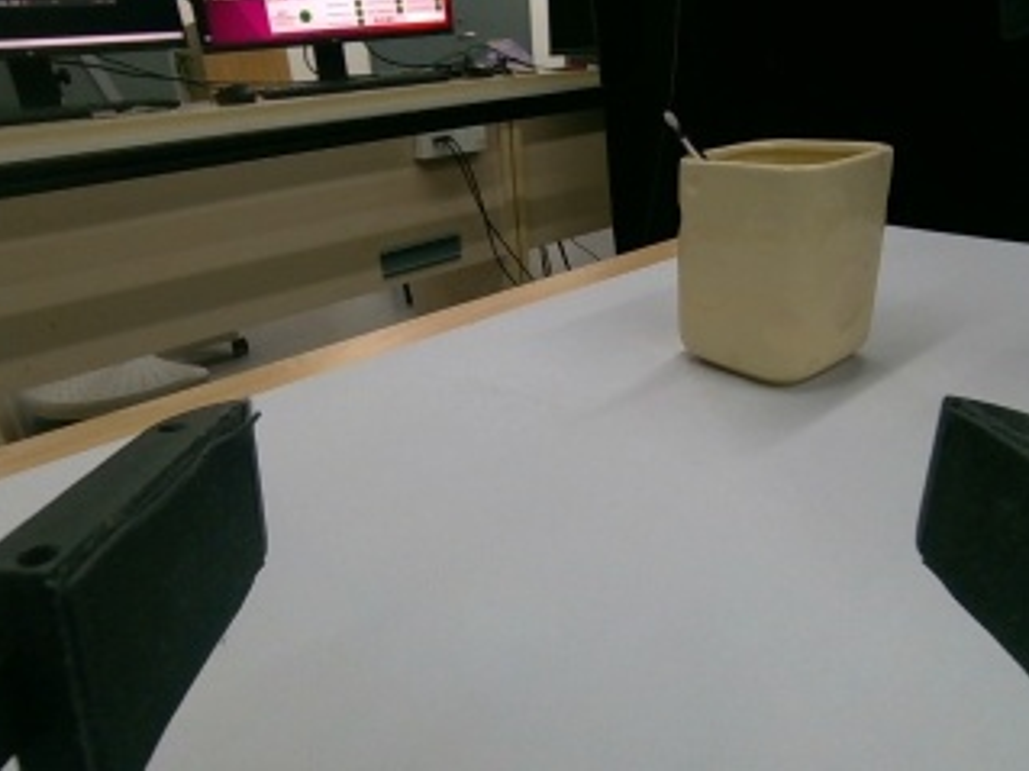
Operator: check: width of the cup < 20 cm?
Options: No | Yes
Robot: Yes
